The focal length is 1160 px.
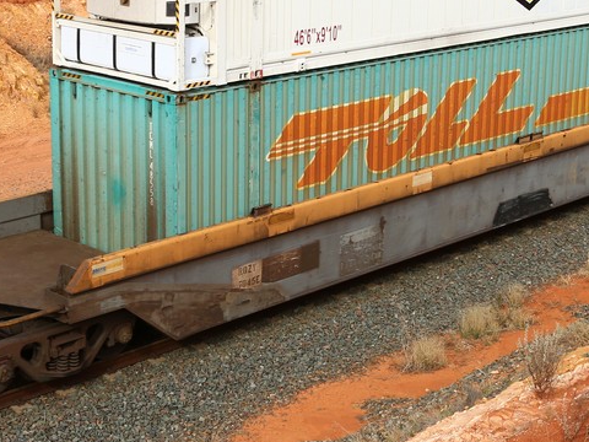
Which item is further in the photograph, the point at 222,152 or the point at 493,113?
the point at 493,113

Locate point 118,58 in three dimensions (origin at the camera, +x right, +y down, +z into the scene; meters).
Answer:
(-1.55, -1.43, 10.09)

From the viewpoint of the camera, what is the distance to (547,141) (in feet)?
43.7

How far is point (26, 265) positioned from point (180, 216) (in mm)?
1586

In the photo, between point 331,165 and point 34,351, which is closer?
point 34,351

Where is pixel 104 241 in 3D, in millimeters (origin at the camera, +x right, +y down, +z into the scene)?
(-1766, 184, 10795)

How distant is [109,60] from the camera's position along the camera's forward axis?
10189 mm

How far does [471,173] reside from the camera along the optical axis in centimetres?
1237

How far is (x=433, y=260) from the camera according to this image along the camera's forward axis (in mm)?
12869

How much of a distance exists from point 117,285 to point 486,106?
500 cm

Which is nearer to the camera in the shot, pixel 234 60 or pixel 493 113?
pixel 234 60

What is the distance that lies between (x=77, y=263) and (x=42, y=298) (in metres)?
1.05

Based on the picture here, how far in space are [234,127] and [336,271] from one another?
2074mm

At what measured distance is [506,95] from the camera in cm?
1283

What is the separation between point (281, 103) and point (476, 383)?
306 centimetres

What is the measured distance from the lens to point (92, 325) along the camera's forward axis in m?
9.80

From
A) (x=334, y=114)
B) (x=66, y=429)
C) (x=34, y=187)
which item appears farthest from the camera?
(x=34, y=187)

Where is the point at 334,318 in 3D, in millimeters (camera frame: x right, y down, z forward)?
(382, 931, 11232)

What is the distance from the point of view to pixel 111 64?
10184 millimetres

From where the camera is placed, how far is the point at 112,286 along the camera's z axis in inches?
376

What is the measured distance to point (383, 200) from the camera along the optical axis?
11.4m

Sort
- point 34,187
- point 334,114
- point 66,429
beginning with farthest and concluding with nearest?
point 34,187
point 334,114
point 66,429

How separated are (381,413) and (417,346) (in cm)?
116
